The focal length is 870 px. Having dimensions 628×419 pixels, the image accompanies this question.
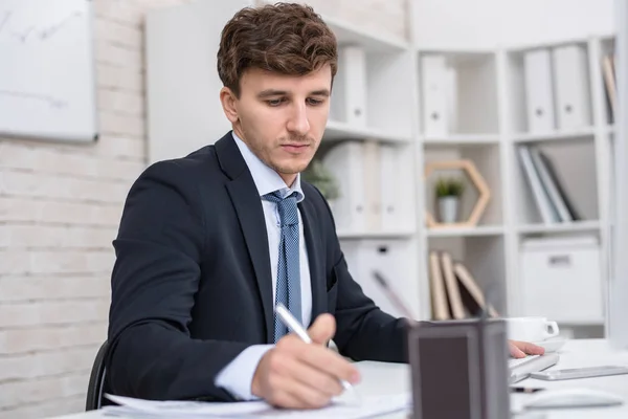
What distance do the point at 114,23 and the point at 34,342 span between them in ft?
3.41

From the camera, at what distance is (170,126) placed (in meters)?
2.84

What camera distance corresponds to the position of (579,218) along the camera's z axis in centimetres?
351

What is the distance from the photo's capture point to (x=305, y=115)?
1.47 metres

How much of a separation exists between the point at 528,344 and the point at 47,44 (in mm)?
1772

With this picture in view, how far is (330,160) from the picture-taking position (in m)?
3.24

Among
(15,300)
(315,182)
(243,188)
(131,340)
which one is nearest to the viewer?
(131,340)

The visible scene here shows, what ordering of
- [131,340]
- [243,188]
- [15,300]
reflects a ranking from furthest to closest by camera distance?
[15,300], [243,188], [131,340]

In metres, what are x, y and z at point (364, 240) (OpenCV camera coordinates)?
(0.19, 0.12, 3.26)

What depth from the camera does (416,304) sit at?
3436 millimetres

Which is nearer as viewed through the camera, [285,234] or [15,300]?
[285,234]

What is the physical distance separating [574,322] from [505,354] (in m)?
2.77

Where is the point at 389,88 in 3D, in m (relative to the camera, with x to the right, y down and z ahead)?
(0.31, -0.49, 3.53)

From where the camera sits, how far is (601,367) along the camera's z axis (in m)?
1.29

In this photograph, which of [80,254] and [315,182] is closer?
[80,254]

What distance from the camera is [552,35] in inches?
148

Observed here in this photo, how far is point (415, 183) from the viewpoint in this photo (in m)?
3.47

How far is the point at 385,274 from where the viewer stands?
3244 mm

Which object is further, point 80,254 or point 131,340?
point 80,254

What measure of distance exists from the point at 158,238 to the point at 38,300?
1.39 m

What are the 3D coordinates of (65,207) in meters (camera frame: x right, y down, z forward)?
(-0.75, 0.00, 2.62)

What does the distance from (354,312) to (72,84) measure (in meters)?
1.41

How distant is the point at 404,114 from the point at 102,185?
1302mm
